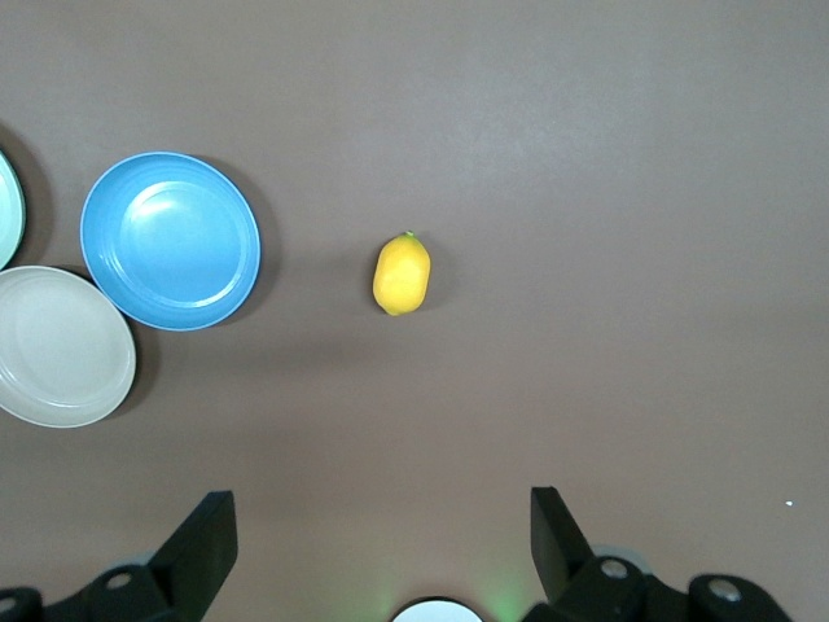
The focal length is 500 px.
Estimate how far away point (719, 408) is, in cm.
61.6
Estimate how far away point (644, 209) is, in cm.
56.0
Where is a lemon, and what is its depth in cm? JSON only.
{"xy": [403, 275], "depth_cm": 50.6}
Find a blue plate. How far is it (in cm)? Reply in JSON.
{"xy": [170, 240], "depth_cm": 56.3}
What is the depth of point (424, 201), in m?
0.560
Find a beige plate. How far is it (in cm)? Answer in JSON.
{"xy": [58, 346], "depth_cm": 58.9}
